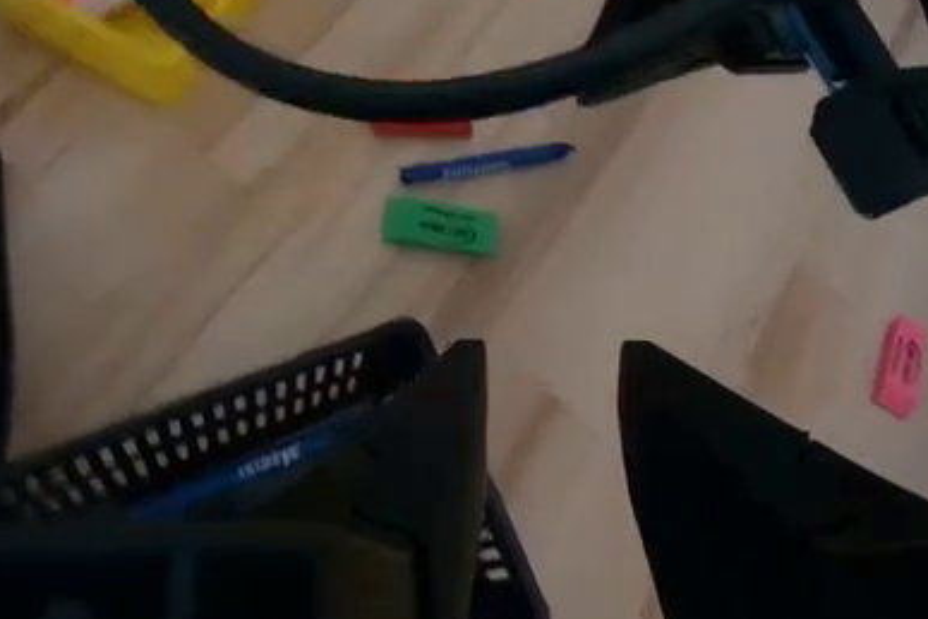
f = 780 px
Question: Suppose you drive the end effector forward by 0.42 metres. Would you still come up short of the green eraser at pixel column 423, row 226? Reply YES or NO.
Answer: NO

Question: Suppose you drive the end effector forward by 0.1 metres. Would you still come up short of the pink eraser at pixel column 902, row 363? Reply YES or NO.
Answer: YES

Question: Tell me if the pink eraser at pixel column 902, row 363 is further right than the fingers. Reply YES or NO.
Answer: YES

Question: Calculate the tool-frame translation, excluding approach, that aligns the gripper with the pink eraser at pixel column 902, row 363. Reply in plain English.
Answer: To line the gripper up with the pink eraser at pixel column 902, row 363 in its own frame, it should move 0.199 metres to the right and 0.135 metres down.

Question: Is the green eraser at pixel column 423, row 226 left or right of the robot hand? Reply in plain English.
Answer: For the green eraser at pixel column 423, row 226, it's left.

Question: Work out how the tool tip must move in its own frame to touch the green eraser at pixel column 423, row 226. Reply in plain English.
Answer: Move 0.042 metres to the left, 0.050 metres down and 0.223 metres forward.

